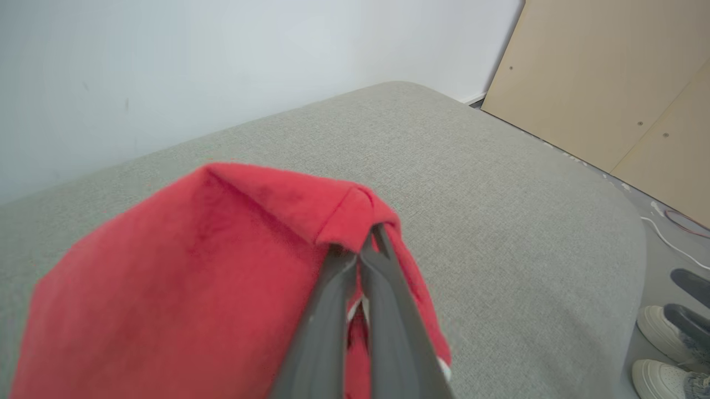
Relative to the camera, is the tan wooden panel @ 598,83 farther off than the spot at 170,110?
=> Yep.
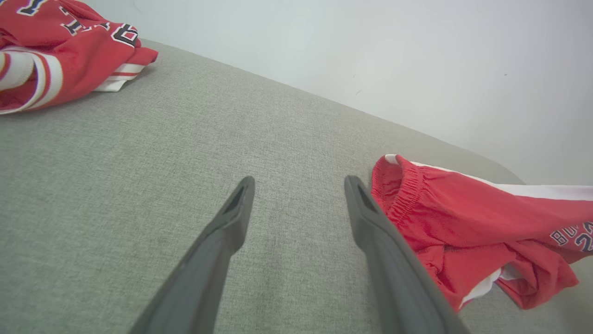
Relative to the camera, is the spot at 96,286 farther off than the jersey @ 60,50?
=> Nope.
